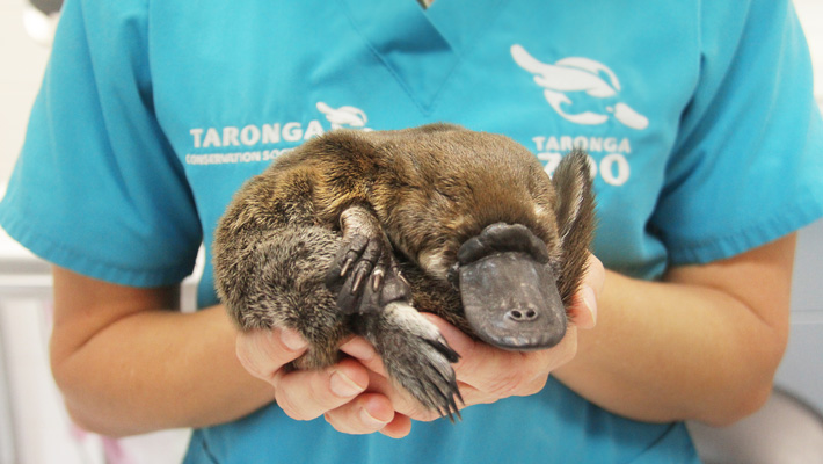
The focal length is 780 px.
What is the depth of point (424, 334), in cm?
35.4
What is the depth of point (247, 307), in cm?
40.1
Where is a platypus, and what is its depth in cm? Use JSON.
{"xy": [408, 246], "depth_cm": 39.2}
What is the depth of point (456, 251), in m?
0.377
